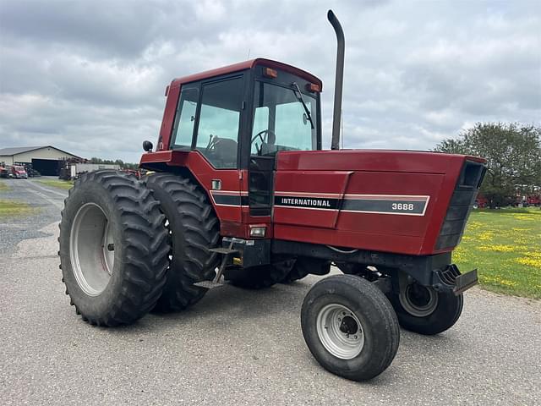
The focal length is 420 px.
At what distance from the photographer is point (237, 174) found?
4168 mm

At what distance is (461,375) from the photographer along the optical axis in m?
3.46

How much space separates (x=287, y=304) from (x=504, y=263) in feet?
18.6

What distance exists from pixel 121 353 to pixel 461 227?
3232 millimetres

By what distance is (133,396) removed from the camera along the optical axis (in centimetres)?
295

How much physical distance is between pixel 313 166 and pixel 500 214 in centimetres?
2570

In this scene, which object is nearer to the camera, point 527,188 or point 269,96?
point 269,96

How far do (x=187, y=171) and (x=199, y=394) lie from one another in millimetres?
2637

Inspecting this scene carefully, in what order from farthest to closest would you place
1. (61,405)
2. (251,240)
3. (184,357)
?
1. (251,240)
2. (184,357)
3. (61,405)

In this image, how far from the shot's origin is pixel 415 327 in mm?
4402

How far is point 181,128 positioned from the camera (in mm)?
4938

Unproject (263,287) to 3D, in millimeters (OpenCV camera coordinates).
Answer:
(-99, 1159, 5723)

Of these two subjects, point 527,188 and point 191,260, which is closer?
point 191,260

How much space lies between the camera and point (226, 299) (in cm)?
530

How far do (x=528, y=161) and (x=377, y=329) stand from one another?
31827 millimetres

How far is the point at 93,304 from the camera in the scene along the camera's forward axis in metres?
4.22

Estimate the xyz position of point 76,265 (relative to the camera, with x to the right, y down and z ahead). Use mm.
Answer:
(-2204, 706, 4719)

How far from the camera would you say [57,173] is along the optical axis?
6881 cm

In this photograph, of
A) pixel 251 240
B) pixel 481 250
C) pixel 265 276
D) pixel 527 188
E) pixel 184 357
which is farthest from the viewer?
pixel 527 188

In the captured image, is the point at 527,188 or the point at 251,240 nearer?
the point at 251,240

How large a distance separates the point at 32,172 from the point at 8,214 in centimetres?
5366

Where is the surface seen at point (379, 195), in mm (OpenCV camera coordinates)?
(921, -60, 3496)

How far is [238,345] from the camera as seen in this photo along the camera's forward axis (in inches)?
153
